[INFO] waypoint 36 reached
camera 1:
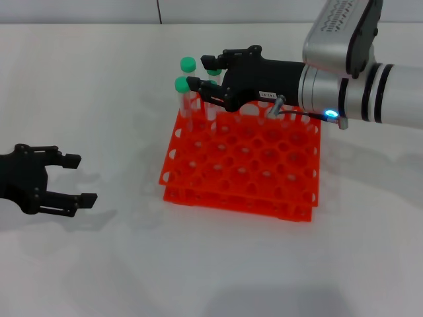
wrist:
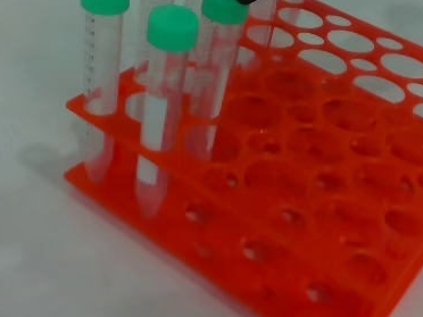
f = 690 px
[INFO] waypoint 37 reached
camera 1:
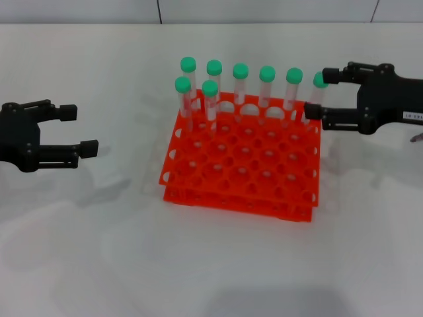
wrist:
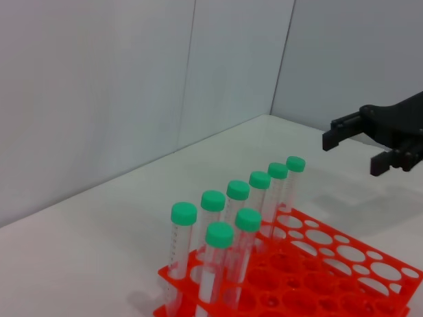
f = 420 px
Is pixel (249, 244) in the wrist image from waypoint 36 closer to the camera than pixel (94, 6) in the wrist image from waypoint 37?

Yes

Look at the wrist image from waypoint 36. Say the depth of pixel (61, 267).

11.6 inches

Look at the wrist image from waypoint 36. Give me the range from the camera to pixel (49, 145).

13.9 inches

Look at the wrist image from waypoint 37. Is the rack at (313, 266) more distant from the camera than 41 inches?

No

